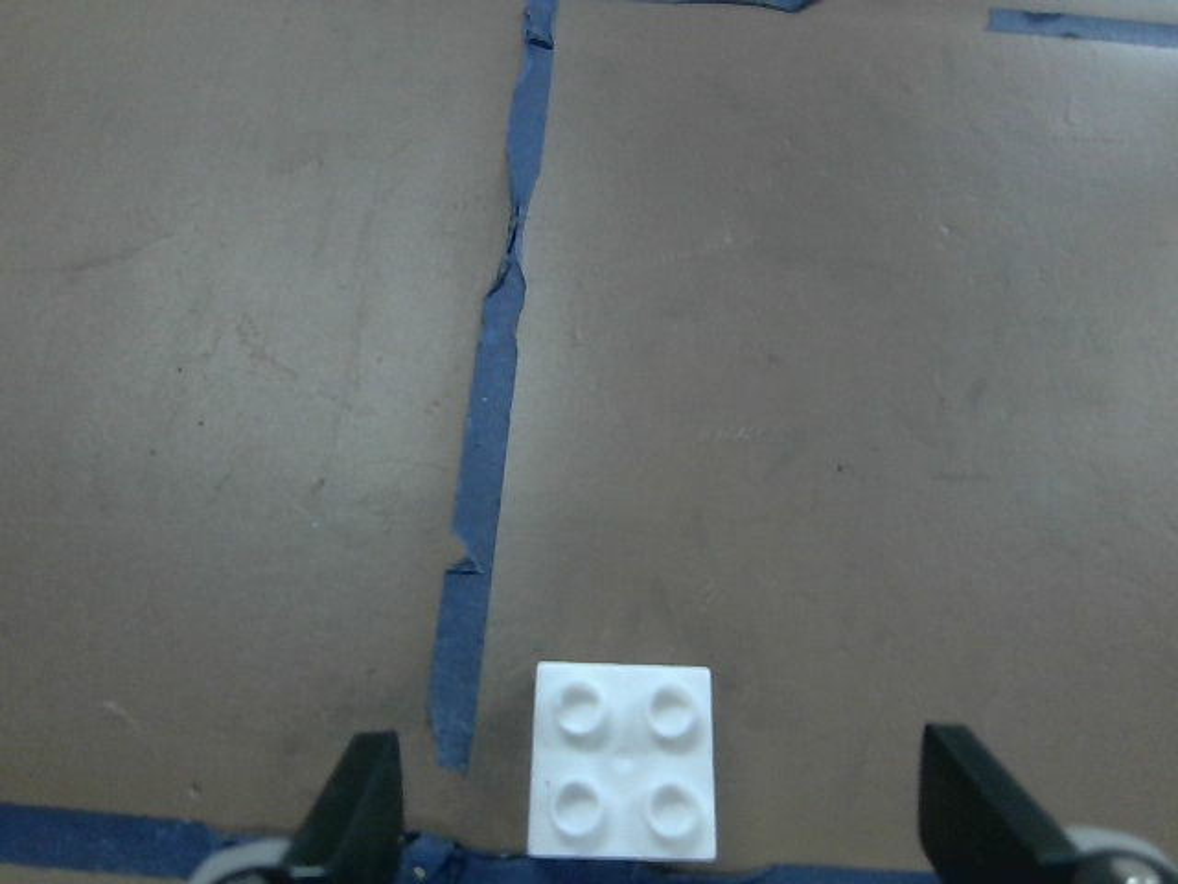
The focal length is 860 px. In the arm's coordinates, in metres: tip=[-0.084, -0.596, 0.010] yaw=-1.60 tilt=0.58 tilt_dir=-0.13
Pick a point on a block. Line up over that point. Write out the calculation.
Block: at (623, 783)
Going straight down, the gripper lands at: (655, 750)
Offset right in the picture ≈ -0.007 m
Offset up in the picture ≈ -0.007 m
Picture right, in the arm's axes = (cos(yaw), sin(yaw)) = (cos(-1.60), sin(-1.60)) = (-0.029, -1.000)
Picture up, in the arm's axes = (-sin(yaw), cos(yaw)) = (1.000, -0.029)
Move = offset right * picture right + offset up * picture up = -0.007 * (-0.029, -1.000) + (-0.007) * (1.000, -0.029) = (-0.007, 0.007) m
Target = tip + move = (-0.084, -0.596) + (-0.007, 0.007) = (-0.091, -0.589) m
Distance to move = sqrt((-0.007)^2 + 0.007^2) = 0.010 m
Already lined up (within 0.02 m)? 0.010 < 0.02, so yes
